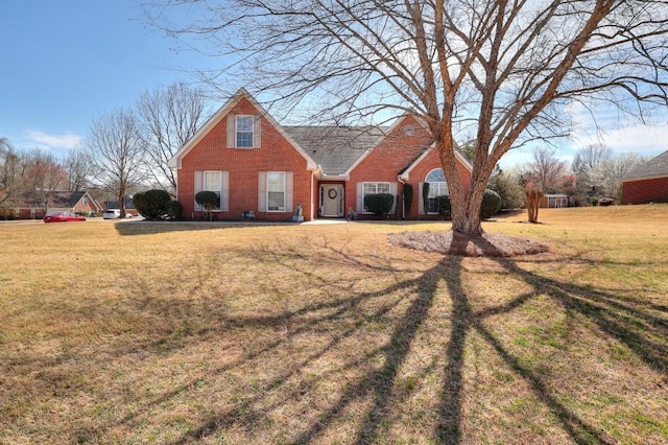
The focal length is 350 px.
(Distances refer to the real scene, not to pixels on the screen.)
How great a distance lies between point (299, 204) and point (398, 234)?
791cm

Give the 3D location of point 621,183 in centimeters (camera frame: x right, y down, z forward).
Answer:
(2556, -348, 3092)

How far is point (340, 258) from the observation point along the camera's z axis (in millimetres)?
7035

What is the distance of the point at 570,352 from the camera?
11.9 feet

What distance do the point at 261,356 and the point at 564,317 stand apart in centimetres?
376

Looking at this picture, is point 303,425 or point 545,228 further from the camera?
point 545,228

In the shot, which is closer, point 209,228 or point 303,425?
point 303,425

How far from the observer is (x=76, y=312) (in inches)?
169

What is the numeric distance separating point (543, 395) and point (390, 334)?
4.99 ft

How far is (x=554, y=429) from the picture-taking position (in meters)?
2.59

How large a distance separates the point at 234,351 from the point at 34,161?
199 feet

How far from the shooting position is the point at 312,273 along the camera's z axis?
600cm

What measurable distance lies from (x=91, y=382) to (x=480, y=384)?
3451 millimetres

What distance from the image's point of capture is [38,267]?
6.04 metres

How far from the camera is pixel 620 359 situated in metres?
3.52

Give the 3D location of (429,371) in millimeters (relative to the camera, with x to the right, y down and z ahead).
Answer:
(909, 1416, 3312)

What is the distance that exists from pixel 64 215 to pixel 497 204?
1610 inches

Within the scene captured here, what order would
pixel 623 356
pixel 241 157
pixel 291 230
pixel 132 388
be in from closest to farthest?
pixel 132 388 < pixel 623 356 < pixel 291 230 < pixel 241 157

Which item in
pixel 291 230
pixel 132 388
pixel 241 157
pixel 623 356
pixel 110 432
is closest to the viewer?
pixel 110 432

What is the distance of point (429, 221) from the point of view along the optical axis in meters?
17.7

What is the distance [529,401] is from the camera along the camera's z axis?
289 centimetres

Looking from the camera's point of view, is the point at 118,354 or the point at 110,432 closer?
the point at 110,432

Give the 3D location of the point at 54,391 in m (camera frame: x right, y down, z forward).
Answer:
(-2.38, 1.44, 2.96)
